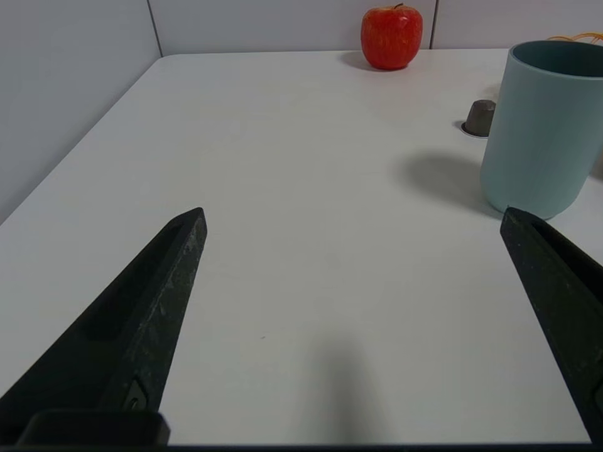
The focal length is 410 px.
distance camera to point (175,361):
8.2 inches
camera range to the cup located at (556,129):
8.9 inches
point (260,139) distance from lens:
15.4 inches
